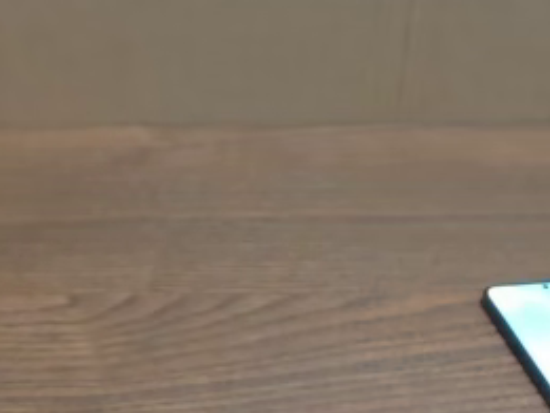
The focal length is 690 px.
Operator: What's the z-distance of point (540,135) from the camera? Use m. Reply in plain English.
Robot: It's roughly 0.618 m from the lens.
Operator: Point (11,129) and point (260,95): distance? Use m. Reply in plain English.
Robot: It comes to 0.226 m.
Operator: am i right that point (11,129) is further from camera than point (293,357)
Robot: yes
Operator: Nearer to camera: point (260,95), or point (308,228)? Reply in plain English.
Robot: I'd say point (308,228).
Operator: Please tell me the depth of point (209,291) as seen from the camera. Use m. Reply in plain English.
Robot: I'd estimate 0.403 m.
